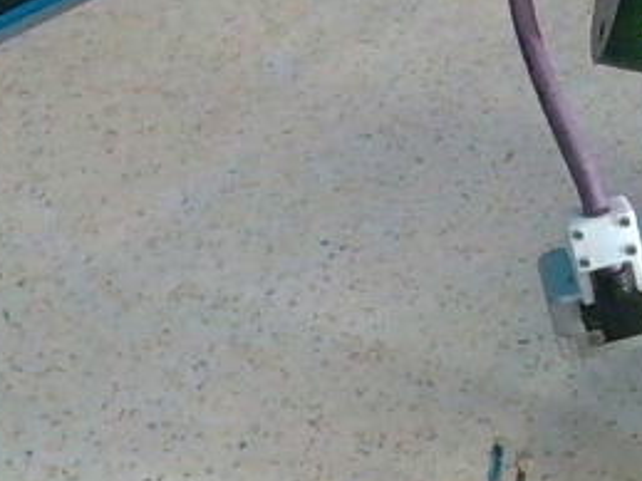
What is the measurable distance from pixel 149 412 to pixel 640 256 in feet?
0.695

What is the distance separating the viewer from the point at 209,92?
1.771 feet

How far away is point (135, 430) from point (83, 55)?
26.1 centimetres

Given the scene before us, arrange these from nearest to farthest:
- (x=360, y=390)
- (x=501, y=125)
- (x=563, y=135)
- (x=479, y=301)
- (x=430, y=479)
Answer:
(x=563, y=135) < (x=430, y=479) < (x=360, y=390) < (x=479, y=301) < (x=501, y=125)

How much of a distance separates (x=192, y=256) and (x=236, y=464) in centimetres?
11.3

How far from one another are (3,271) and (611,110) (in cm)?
31.1

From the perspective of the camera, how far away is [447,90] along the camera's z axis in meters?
0.528

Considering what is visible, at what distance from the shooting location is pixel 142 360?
415 mm

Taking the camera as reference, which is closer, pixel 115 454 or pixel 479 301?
pixel 115 454

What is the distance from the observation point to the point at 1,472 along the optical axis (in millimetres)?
385

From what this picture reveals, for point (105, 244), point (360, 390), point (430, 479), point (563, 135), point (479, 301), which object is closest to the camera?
point (563, 135)

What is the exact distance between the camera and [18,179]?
19.73 inches

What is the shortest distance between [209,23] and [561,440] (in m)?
0.340

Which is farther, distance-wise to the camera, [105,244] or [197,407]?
[105,244]

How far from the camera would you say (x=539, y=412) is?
378 millimetres

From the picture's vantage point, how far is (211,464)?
37.7cm

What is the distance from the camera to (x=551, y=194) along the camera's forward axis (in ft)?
1.524

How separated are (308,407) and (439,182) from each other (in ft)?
0.468

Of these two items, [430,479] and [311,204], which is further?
[311,204]

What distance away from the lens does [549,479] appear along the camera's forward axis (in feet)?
1.173

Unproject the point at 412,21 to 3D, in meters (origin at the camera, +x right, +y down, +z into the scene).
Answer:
(0.056, -0.132, 0.577)

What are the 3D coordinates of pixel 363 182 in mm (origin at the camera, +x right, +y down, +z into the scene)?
(22, -29, 481)

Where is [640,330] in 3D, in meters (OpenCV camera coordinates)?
(0.095, 0.027, 0.277)
